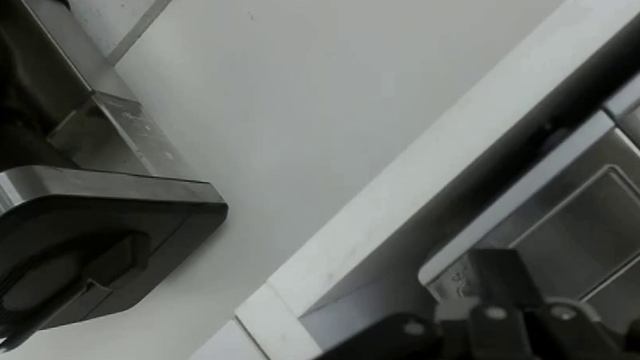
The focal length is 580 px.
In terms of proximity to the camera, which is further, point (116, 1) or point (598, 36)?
point (116, 1)

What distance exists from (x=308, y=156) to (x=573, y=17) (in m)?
0.435

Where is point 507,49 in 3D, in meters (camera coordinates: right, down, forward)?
(0.176, -0.122, 0.538)

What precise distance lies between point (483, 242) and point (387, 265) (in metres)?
0.055

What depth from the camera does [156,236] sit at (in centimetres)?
54.4

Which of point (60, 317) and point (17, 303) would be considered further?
point (60, 317)

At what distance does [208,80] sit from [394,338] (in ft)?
1.887

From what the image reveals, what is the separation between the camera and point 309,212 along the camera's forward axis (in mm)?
606

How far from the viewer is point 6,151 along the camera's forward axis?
47.5 centimetres

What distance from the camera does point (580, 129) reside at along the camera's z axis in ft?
0.628

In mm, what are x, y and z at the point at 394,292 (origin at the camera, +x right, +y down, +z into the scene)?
(36, 54, 275)

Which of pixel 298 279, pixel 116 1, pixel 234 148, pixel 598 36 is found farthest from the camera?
pixel 116 1

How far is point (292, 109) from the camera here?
2.023ft

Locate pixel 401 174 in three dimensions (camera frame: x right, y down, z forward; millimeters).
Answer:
(29, -2, 204)

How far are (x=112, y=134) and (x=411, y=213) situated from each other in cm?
43.6

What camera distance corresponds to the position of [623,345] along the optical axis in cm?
11.0

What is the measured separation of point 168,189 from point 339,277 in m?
0.356

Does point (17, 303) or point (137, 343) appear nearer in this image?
point (17, 303)

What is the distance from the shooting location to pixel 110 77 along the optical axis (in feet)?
2.077

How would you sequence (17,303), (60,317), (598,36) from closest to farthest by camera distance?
(598,36) → (17,303) → (60,317)

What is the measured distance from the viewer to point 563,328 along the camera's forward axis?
0.113m

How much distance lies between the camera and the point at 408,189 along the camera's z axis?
0.203 m

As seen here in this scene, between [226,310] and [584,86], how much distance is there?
50.3 cm
